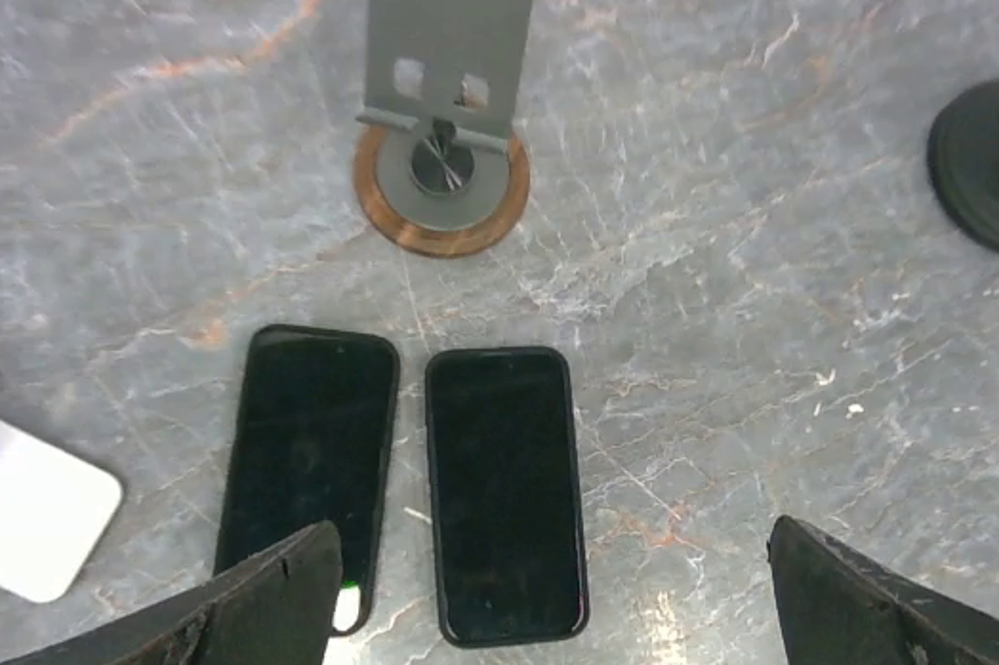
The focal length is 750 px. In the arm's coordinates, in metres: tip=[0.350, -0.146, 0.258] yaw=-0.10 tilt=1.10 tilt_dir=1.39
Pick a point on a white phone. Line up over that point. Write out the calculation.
White phone: pixel (20, 521)
Where the gripper would land: (493, 581)
Offset right in the image ~ -0.222 m
Offset up in the image ~ 0.027 m
Image right, in the arm's axes = (cos(yaw), sin(yaw)) = (cos(-0.10), sin(-0.10)) = (0.995, -0.100)
Image up, in the arm's axes = (-sin(yaw), cos(yaw)) = (0.100, 0.995)
Move = offset right * image right + offset up * image up = -0.222 * (0.995, -0.100) + 0.027 * (0.100, 0.995) = (-0.218, 0.049) m
New position = tip + move = (0.350, -0.146) + (-0.218, 0.049) = (0.132, -0.097) m
Length of the move = sqrt((-0.218)**2 + 0.049**2) = 0.223 m
Lined up to begin with (within 0.02 m)? 0.223 >= 0.02, so no
